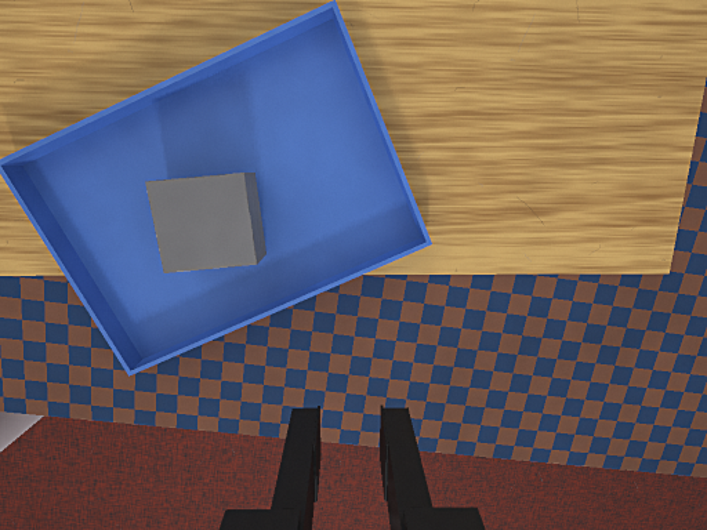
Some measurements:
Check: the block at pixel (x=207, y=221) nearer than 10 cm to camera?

no

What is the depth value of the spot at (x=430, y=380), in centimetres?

Depth: 31.4 cm.

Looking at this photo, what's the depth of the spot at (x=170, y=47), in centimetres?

That's 25.4 cm.

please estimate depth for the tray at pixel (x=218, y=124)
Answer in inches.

The tray at pixel (x=218, y=124) sits about 10.3 in away.

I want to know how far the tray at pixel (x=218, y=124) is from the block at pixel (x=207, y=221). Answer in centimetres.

About 6.8 cm.

